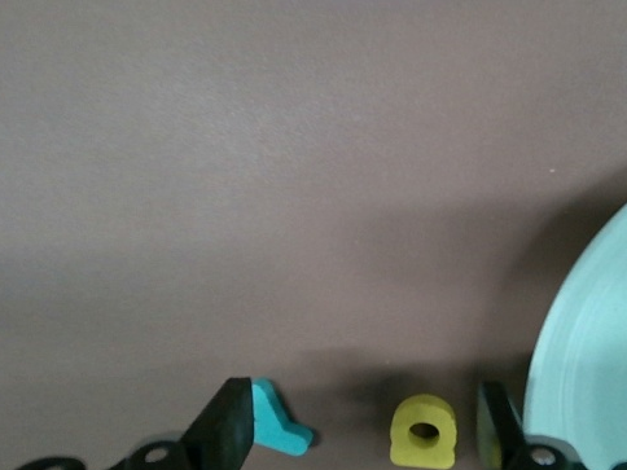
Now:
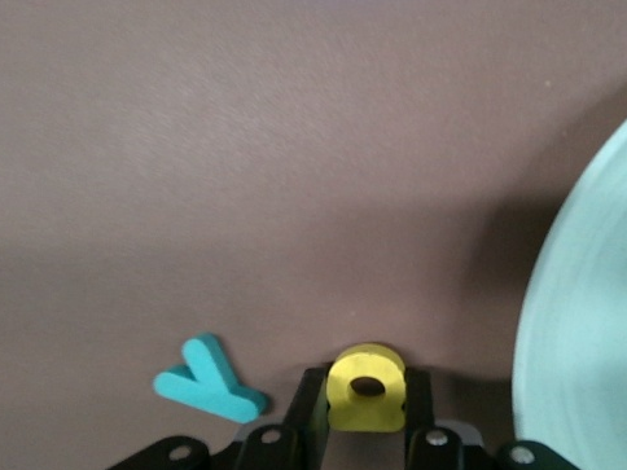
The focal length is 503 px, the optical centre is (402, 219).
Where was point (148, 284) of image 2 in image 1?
[211, 335]
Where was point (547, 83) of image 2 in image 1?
[551, 168]
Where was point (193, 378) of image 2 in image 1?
[254, 417]
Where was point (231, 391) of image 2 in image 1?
[284, 428]
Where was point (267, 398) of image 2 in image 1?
[314, 431]
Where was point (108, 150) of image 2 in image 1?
[177, 223]
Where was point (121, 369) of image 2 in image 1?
[187, 408]
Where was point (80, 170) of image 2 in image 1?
[154, 239]
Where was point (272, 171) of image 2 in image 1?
[318, 241]
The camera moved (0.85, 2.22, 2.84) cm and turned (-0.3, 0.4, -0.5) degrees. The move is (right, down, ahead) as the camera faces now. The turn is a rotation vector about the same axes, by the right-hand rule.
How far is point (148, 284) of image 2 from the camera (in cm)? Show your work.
Same point in image 1: (211, 335)
Lens distortion: small
With the camera's turn undone = (211, 335) rotated by (0.3, -0.4, 0.5) degrees = (206, 331)
Parallax in x = 206 − 148 = 58 px
Pixels from centre = 206 − 402 = -196 px
Depth = (focal length × move right − pixels from centre × move ahead) / parallax = (503 × 0.85 − (-196) × 2.84) / 58 = (427.55 − (-556.64)) / 58 = 984.19 / 58 = 17.0 cm
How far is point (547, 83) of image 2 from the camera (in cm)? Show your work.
Same point in image 1: (551, 168)
Lens distortion: small
With the camera's turn undone = (551, 168) rotated by (0.3, -0.4, 0.5) degrees = (548, 167)
Parallax in y = 167 − 83 = 84 px
Pixels from centre = 167 − 219 = -52 px
Depth = (focal length × move down − pixels from centre × move ahead) / parallax = (503 × 2.22 − (-52) × 2.84) / 84 = (1116.66 − (-147.68)) / 84 = 1264.34 / 84 = 15.1 cm
